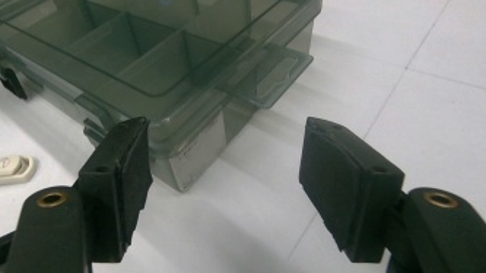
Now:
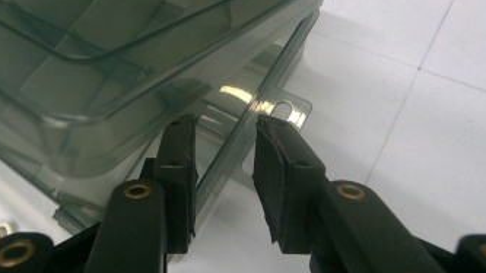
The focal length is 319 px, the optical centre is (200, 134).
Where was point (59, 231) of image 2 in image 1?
[76, 167]
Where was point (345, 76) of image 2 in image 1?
[343, 70]
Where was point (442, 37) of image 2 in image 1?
[424, 49]
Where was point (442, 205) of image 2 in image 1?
[434, 159]
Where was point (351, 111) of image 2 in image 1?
[348, 93]
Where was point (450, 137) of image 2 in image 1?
[436, 112]
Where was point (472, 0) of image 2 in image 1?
[446, 29]
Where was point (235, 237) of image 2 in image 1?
[240, 177]
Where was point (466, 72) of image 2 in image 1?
[446, 71]
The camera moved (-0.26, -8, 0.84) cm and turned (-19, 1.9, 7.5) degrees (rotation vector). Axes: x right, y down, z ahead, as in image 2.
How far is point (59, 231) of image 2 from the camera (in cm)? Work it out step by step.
In image 1: (76, 167)
Lens distortion: small
Without the rotation = (76, 167) rotated by (19, -1.9, -7.5) degrees = (60, 77)
Parallax in y = 77 - 231 = -154 px
Pixels from centre = 77 - 134 = -57 px
Depth = (focal length * move down - pixels from centre * move ahead) / parallax = (319 * (-8) - (-57) * 0.84) / (-154) = (-2552 - (-47.88)) / (-154) = -2504.12 / (-154) = 16.3 cm
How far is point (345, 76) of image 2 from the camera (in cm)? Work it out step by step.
In image 1: (343, 70)
Lens distortion: small
Without the rotation = (343, 70) rotated by (19, -1.9, -7.5) degrees = (332, -72)
Parallax in y = -72 - 76 = -148 px
Pixels from centre = -72 - 134 = -206 px
Depth = (focal length * move down - pixels from centre * move ahead) / parallax = (319 * (-8) - (-206) * 0.84) / (-148) = (-2552 - (-173.04)) / (-148) = -2378.96 / (-148) = 16.1 cm
